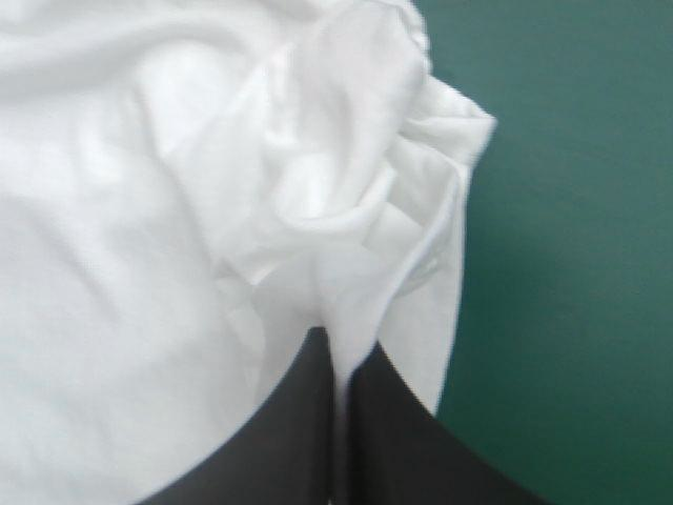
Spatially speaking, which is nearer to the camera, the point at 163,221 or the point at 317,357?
the point at 317,357

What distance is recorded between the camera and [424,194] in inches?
7.49

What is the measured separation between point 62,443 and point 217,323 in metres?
0.095

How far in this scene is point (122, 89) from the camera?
8.43 inches

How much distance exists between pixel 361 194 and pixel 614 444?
13.2 cm

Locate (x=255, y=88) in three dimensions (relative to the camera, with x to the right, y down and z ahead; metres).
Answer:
(-0.032, -0.054, 0.204)

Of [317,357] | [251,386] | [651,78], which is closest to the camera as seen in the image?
[317,357]

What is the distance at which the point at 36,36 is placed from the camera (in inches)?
8.51

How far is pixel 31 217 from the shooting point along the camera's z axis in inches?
8.82

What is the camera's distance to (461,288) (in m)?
0.199

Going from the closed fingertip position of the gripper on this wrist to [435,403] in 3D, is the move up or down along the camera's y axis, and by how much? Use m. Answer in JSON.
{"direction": "down", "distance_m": 0.036}

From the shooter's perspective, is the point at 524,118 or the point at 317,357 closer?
the point at 317,357

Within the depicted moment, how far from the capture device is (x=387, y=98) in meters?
0.184

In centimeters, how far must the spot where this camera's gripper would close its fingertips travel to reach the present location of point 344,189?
8.4

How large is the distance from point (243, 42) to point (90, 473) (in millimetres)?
198

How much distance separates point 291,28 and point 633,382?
183 mm

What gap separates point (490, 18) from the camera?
0.605ft

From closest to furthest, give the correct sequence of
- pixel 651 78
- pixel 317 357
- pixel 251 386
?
pixel 317 357, pixel 651 78, pixel 251 386

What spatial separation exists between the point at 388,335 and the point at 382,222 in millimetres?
44

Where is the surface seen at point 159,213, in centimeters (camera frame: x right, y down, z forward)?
(-7.3, -0.6, 21.6)

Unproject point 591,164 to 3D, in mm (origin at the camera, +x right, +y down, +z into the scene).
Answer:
(90, -22, 184)

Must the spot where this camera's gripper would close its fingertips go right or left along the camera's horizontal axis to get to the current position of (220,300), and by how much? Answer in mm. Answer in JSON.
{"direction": "left", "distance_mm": 49}

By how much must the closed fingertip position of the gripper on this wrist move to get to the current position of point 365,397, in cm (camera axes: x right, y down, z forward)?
(0.4, -0.4, -3.4)

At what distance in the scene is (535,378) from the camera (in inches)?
7.77

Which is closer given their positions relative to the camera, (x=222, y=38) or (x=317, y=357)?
(x=317, y=357)

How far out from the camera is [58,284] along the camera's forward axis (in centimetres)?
22.9
